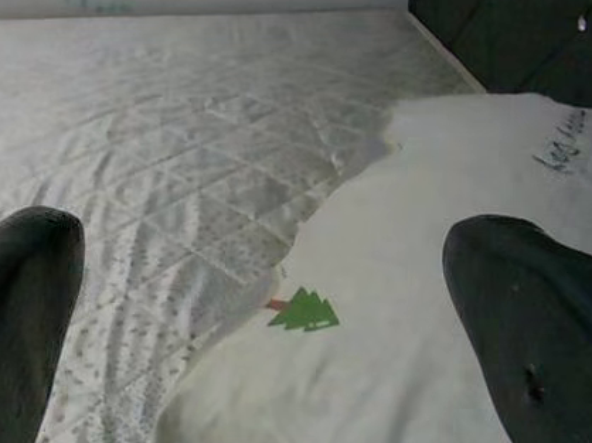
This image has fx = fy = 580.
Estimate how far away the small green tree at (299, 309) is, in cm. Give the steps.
Physical span ≈ 4.6 cm
Edges: (269, 309), (333, 309)
Apparent span = 333 − 269 = 64 px
Depth = focal length × physical span ÷ apparent span = 580 × 4.6 ÷ 64 = 41.7 cm
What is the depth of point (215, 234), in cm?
69.5
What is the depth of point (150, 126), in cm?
92.9
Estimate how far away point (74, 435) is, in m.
0.473
